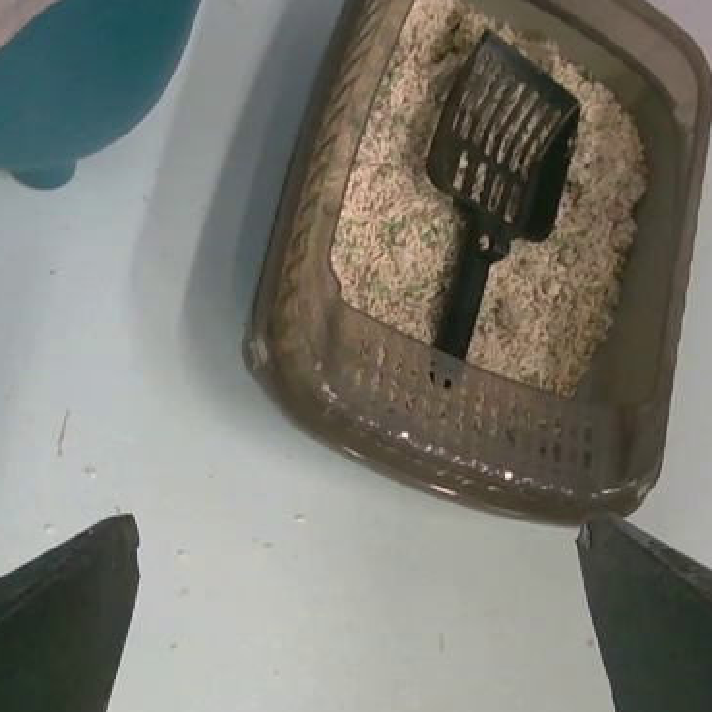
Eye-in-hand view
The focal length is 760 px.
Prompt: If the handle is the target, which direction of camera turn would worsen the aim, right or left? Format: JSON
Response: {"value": "left"}

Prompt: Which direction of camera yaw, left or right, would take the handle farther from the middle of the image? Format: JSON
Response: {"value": "left"}

